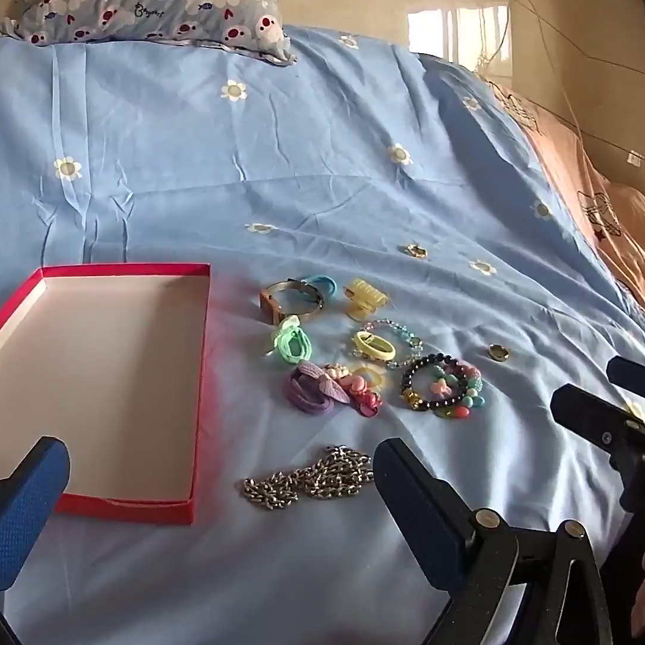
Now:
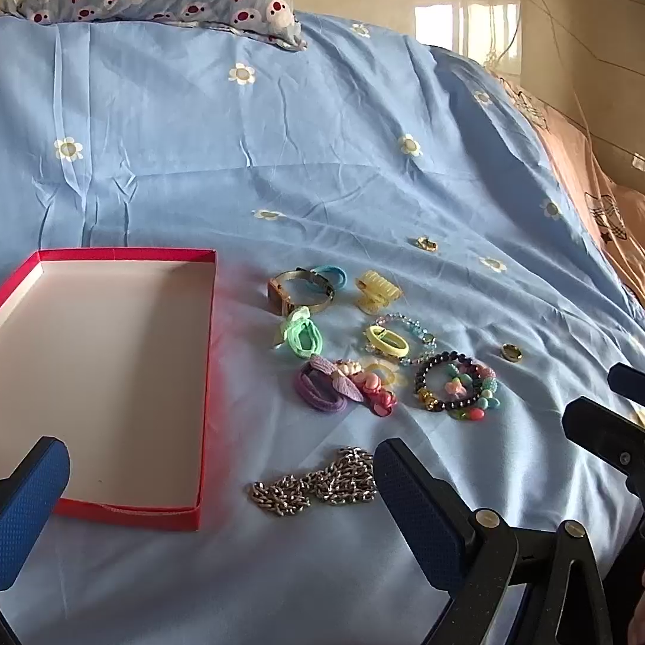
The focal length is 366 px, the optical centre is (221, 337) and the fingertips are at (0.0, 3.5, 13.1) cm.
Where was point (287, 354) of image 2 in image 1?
[277, 361]
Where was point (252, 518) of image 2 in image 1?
[243, 512]
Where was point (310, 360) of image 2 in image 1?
[298, 366]
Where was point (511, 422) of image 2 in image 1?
[496, 419]
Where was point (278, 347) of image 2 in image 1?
[269, 355]
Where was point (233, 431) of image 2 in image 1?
[225, 433]
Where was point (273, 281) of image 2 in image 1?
[264, 291]
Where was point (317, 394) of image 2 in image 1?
[305, 397]
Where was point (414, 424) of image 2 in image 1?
[399, 423]
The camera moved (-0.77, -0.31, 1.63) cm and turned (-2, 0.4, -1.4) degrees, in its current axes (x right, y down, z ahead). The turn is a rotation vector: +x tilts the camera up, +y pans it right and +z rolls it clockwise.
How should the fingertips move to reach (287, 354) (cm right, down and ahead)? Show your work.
Match in image 1: (277, 361)
Lens distortion: small
Corrected for the turn = (277, 361) rotated by (2, -0.4, 1.4) degrees = (274, 350)
Disparity in x = 274 - 287 = -13 px
Pixels from centre = 274 - 221 = 53 px
Depth = (focal length * move right - pixels from centre * move ahead) / disparity = (366 * (-0.77) - 53 * 1.63) / (-13) = (-281.82 - 86.39) / (-13) = -368.21 / (-13) = 28.3 cm
Right of the camera = (x - centre x) * depth / focal length = (287 - 221) * 28.3 / 366 = 5.1 cm
Down from the camera = (y - centre y) * depth / focal length = (354 - 337) * 28.3 / 366 = 1.3 cm
From the fingertips = (right, down, depth) - fingertips = (5.1, 1.3, 28.3) - (0.0, 3.5, 13.1) = (5.1, -2.2, 15.2) cm
Is that point where the fingertips would close? no
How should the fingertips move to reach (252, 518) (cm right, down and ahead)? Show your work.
Match in image 1: (243, 512)
Lens distortion: large, but it mostly cancels out here
Corrected for the turn = (243, 512) rotated by (2, -0.4, 1.4) degrees = (236, 497)
Disparity in y = 497 - 518 = -21 px
Pixels from centre = 497 - 337 = 160 px
Depth = (focal length * move down - pixels from centre * move ahead) / disparity = (366 * (-0.31) - 160 * 1.63) / (-21) = (-113.46 - 260.8) / (-21) = -374.26 / (-21) = 17.8 cm
Right of the camera ≈ 1.6 cm
Down from the camera ≈ 9.7 cm
From the fingertips = (right, down, depth) - fingertips = (1.6, 9.7, 17.8) - (0.0, 3.5, 13.1) = (1.6, 6.2, 4.7) cm
Is that point where the fingertips would close? no
